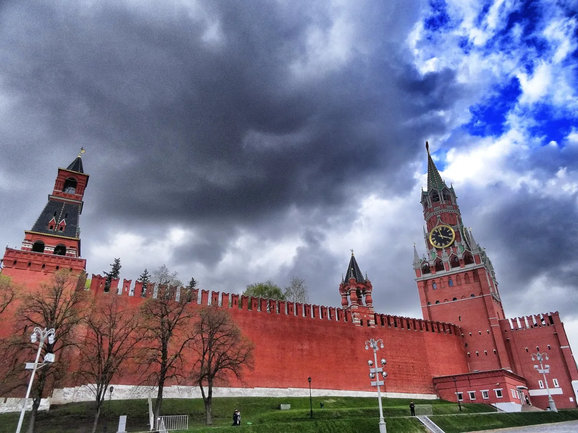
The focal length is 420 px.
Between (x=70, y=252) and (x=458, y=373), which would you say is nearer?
(x=70, y=252)

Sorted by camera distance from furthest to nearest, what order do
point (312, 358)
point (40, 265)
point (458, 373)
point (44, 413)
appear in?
point (458, 373) > point (312, 358) > point (40, 265) > point (44, 413)

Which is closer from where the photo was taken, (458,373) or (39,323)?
(39,323)

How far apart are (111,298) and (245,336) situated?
31.6ft

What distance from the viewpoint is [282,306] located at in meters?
33.7

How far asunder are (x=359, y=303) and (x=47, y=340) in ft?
87.5

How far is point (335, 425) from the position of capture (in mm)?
21219

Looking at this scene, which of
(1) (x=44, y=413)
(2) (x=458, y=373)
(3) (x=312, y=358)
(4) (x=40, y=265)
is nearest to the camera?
(1) (x=44, y=413)

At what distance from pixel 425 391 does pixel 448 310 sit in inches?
529

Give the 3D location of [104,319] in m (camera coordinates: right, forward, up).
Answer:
(-10.36, 23.36, -5.79)

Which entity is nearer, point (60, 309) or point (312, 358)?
point (60, 309)

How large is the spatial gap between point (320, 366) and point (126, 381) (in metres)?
15.2

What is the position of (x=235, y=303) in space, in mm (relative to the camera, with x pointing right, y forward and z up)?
(-4020, 31250, -6564)

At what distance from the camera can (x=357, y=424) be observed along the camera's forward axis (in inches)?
860

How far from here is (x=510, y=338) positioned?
45906 mm

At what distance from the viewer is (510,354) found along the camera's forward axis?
45.4 meters

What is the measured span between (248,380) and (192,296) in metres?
7.38

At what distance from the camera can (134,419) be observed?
73.2 feet

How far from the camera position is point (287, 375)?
31438 millimetres

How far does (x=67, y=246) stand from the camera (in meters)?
29.5

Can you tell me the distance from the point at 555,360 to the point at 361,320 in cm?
2183

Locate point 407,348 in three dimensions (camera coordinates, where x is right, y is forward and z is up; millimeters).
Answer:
(11372, 40062, -12763)

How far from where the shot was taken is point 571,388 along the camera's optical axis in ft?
135
